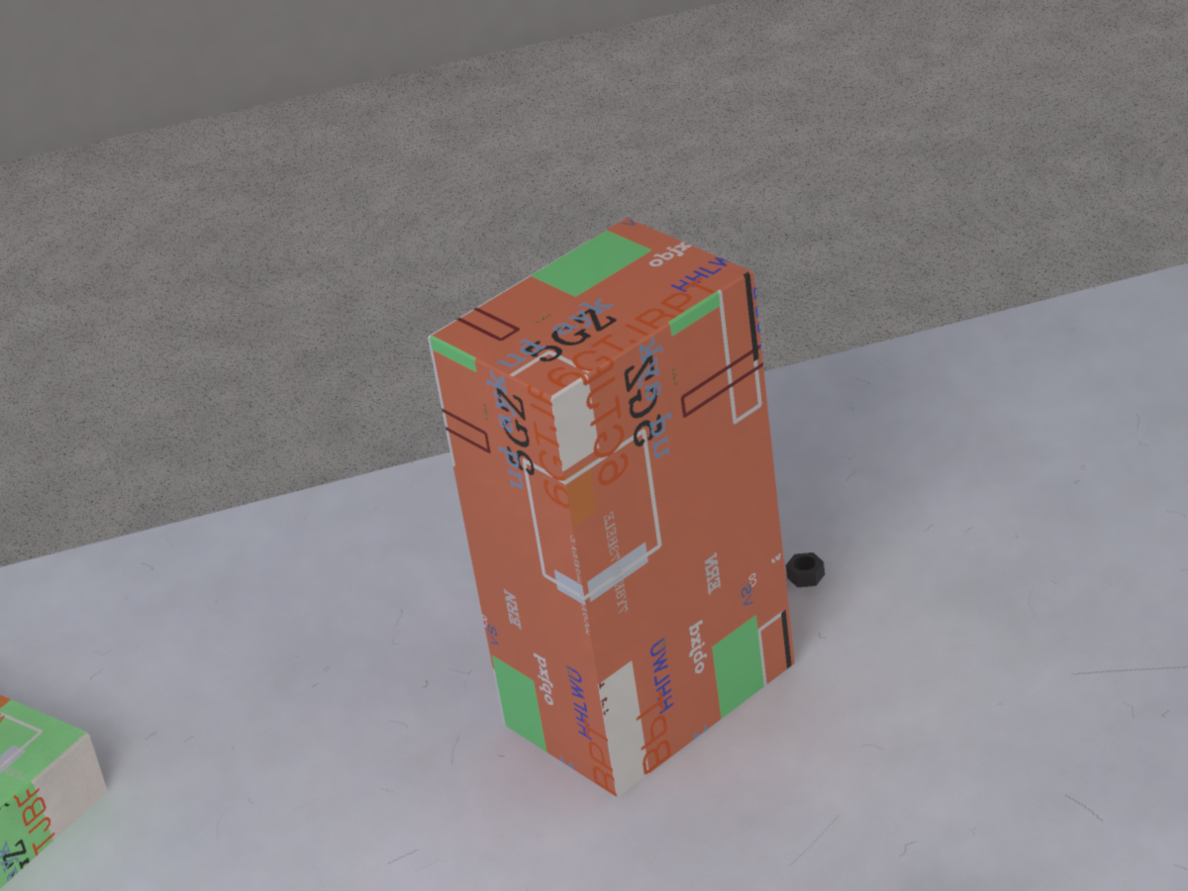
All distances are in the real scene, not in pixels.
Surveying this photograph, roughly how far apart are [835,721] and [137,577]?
30.4 centimetres

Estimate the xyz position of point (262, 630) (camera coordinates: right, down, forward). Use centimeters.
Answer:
(-13.1, 7.3, 99.7)

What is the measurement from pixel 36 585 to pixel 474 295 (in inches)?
70.37

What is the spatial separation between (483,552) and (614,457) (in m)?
0.08

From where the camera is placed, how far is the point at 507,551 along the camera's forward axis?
2.837ft

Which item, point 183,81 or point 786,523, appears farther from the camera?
point 183,81

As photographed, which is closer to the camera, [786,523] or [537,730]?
[537,730]

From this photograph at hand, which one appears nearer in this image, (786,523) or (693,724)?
(693,724)

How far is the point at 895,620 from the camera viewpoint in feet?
3.13

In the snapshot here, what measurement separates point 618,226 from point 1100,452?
0.846ft

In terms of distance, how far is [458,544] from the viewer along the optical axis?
102.6 centimetres

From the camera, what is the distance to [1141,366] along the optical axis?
106.7cm

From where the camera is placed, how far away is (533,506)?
2.743ft

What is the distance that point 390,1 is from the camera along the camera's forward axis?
10.562ft

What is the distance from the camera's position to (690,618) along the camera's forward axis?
0.89 m

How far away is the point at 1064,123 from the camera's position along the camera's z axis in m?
2.96

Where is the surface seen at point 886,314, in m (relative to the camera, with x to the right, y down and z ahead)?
(0.309, -0.139, 2.675)
